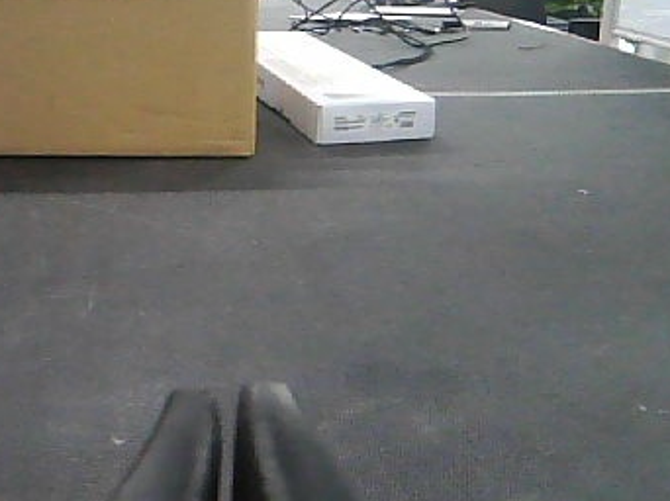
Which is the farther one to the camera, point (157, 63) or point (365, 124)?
point (365, 124)

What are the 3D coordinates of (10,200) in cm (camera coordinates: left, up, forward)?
(28.7, 4.4, 83.7)

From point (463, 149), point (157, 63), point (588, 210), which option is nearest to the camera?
point (588, 210)

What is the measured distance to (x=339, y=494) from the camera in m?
0.09

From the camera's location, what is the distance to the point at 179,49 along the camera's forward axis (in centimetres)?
94.5

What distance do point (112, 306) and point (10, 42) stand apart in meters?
0.41

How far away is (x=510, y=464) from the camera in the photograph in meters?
0.48

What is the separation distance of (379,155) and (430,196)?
5.92 inches

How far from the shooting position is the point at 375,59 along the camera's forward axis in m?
1.64

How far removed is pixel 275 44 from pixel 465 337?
2.910 feet

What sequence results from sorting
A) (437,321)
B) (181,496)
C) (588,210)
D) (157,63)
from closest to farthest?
(181,496) < (437,321) < (588,210) < (157,63)

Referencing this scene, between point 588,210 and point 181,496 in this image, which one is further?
point 588,210

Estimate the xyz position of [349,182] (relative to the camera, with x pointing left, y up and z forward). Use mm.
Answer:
(-15, 65, 932)

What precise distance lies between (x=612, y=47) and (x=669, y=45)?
11.0 centimetres

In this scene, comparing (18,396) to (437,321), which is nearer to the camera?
(18,396)

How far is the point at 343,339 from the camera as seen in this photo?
60.3 centimetres

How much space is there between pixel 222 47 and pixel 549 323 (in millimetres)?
469

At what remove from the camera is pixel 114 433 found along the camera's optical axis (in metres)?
0.48

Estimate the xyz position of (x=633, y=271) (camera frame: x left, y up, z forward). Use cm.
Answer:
(-21.7, -1.4, 74.1)

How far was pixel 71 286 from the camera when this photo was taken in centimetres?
66.2

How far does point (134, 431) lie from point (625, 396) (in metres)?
0.27

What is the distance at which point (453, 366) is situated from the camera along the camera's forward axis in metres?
0.57

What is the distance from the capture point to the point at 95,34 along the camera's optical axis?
3.033 feet
